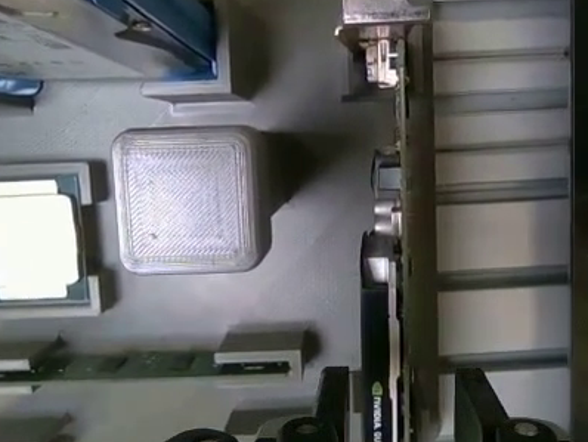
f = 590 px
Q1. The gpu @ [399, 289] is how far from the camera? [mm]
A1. 180 millimeters

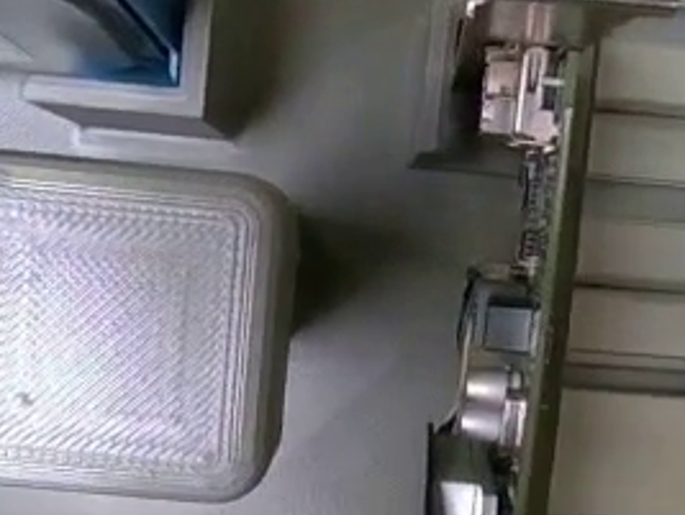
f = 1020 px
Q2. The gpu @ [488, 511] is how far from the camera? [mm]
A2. 152 millimeters

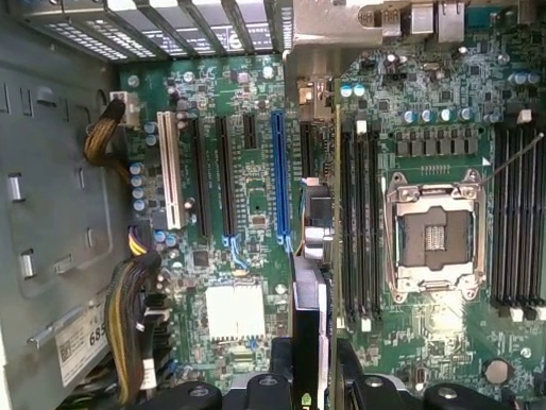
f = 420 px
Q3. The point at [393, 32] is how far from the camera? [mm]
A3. 287 millimeters

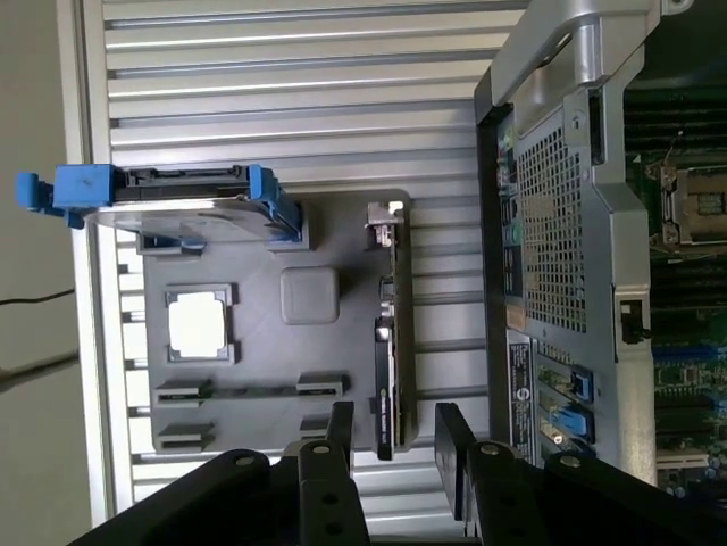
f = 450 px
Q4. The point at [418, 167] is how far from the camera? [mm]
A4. 366 millimeters

